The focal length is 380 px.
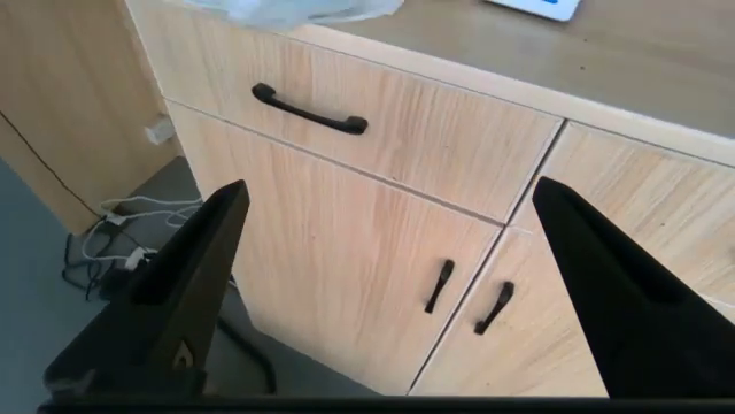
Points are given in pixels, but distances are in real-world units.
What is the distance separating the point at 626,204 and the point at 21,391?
4.617 feet

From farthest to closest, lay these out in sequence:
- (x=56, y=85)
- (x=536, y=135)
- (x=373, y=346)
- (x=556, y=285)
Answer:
(x=56, y=85) → (x=373, y=346) → (x=556, y=285) → (x=536, y=135)

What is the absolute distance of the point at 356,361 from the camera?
3.106ft

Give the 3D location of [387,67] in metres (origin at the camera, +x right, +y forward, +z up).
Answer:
(0.018, 0.321, 0.122)

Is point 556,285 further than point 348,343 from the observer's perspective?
No

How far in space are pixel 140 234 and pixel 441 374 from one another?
1.108 metres

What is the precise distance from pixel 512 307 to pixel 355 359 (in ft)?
1.788

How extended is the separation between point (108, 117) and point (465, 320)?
4.166 feet

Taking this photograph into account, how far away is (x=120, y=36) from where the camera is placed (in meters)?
1.146

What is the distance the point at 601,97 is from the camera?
28.4cm

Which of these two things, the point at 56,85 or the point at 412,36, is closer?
the point at 412,36

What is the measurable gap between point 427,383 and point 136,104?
1.274m

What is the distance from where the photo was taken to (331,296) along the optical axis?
28.01 inches

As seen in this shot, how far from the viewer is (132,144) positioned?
1331 millimetres

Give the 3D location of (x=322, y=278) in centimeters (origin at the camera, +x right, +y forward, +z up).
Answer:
(-8.0, 67.6, -12.4)

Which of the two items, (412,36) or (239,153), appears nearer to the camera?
(412,36)

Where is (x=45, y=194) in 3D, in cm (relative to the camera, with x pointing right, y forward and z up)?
(-97.3, 112.8, 4.6)

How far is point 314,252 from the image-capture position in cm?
61.5

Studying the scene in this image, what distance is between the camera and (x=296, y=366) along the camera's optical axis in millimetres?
1092

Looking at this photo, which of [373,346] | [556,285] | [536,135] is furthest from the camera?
[373,346]

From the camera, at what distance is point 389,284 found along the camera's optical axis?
1.933 feet

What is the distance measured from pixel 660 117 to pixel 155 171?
5.218 feet

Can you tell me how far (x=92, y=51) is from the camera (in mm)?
1093
